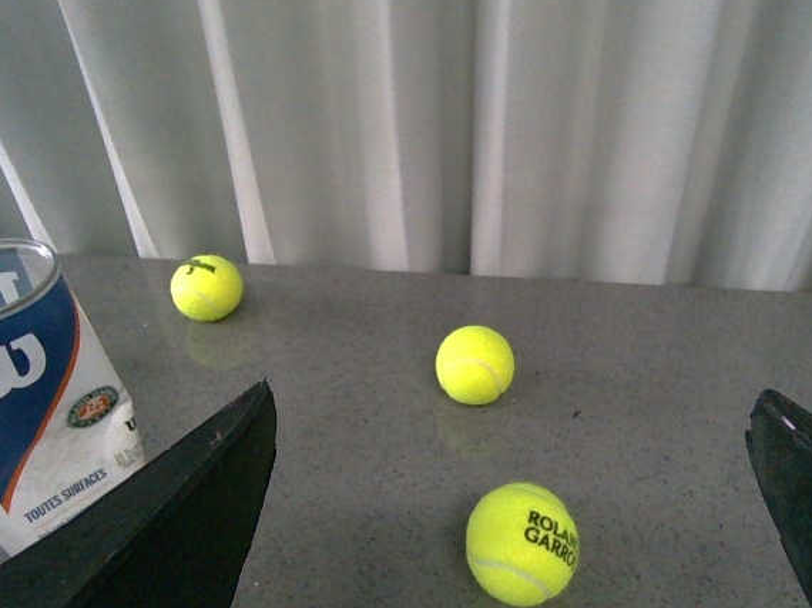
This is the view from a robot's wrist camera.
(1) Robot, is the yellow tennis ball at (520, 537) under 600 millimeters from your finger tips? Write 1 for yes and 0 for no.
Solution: 1
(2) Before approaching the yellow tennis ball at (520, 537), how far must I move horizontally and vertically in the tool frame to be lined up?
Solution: right 28 millimeters and down 215 millimeters
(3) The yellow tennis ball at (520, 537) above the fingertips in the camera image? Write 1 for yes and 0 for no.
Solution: 0
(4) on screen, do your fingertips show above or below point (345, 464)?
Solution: above
